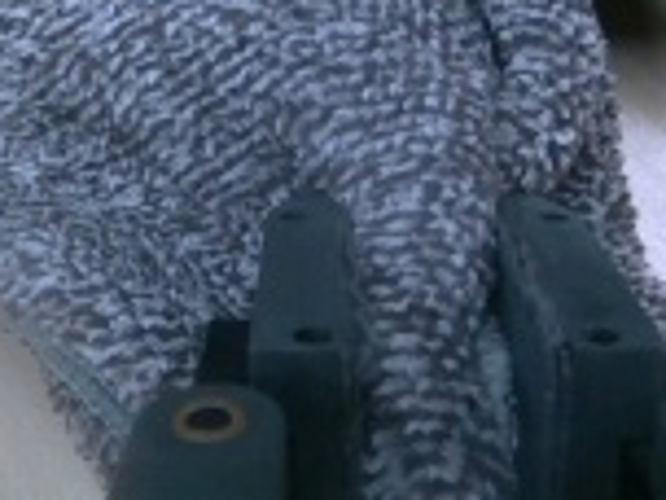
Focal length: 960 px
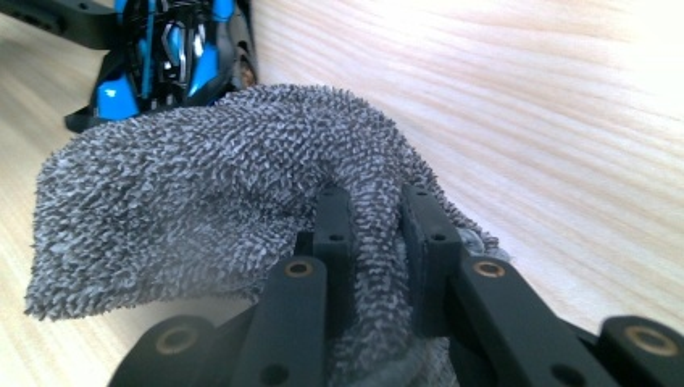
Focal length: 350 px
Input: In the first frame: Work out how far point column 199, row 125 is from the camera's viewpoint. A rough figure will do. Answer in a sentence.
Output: In camera coordinates, point column 199, row 125 has a depth of 10 cm.
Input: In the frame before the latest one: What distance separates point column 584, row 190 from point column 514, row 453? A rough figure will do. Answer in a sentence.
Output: The real-world distance between point column 584, row 190 and point column 514, row 453 is approximately 3 cm.
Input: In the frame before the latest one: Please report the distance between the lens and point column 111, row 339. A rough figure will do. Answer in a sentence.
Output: Point column 111, row 339 has a depth from the camera of 9 cm.
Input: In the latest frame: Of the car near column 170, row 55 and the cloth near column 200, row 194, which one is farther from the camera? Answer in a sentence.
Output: Seen from the camera, of the cloth near column 200, row 194 and the car near column 170, row 55 the further one is the car.
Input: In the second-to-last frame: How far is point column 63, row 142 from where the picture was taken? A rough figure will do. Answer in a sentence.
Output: Looking through the camera, point column 63, row 142 is about 10 cm away.
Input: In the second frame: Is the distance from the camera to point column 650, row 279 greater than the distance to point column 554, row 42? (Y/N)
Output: N.
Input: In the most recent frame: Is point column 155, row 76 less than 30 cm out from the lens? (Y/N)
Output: Y.
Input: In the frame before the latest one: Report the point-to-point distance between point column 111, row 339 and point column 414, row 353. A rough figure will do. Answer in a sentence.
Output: Measured point to point, point column 111, row 339 and point column 414, row 353 are 3 cm apart.
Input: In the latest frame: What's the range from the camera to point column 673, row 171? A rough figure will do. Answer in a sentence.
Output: Along the camera's viewing axis, point column 673, row 171 is 12 cm out.
